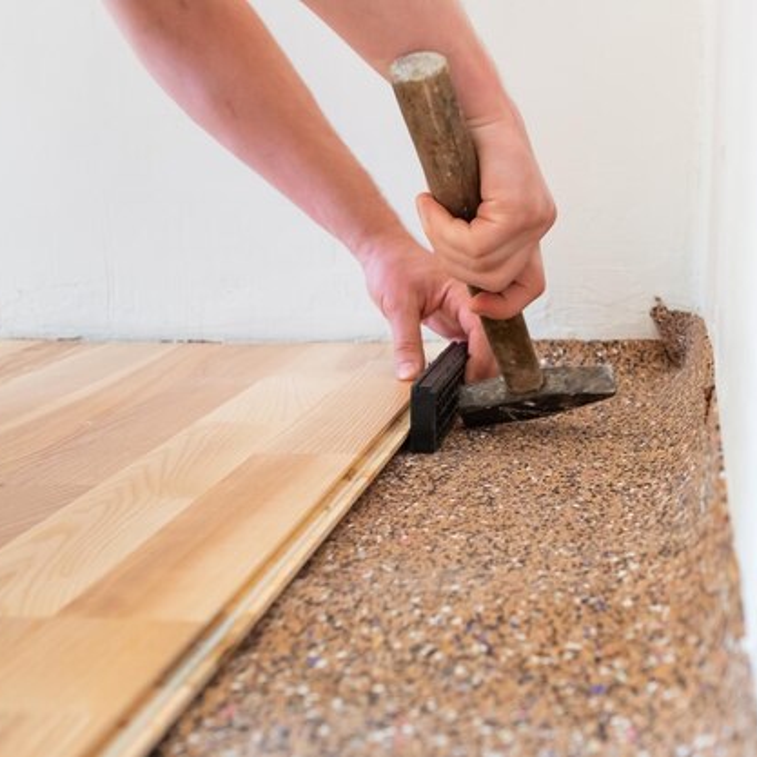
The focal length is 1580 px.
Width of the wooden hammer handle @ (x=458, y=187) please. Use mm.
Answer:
29 millimetres.
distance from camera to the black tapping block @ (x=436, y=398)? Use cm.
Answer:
112.9 centimetres.
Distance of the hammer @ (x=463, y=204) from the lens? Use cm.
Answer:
102.0 centimetres.
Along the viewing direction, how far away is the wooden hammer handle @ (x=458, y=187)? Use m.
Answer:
1.007 metres.
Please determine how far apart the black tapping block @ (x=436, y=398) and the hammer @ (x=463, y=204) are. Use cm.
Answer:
16.9 centimetres.
